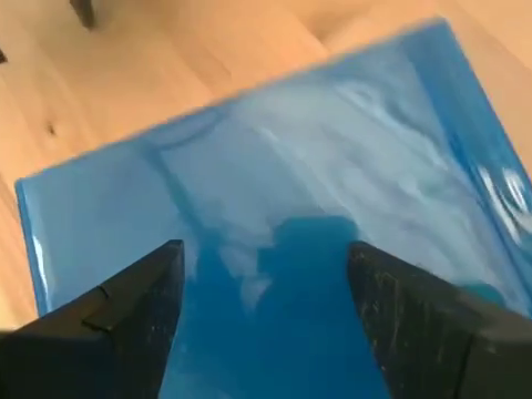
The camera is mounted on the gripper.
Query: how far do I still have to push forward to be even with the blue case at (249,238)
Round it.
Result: The blue case at (249,238): 3 cm.
